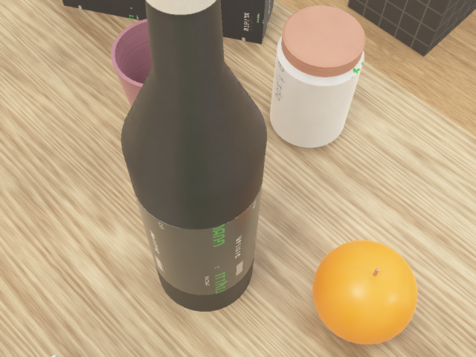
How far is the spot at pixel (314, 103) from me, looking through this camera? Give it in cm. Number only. 45.6
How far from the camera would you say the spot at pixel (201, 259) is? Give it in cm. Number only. 35.0
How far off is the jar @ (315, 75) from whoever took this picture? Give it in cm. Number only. 43.2
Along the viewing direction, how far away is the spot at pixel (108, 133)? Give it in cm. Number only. 52.3
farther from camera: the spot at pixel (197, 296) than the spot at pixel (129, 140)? Yes
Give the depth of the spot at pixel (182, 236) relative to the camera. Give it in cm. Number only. 32.2
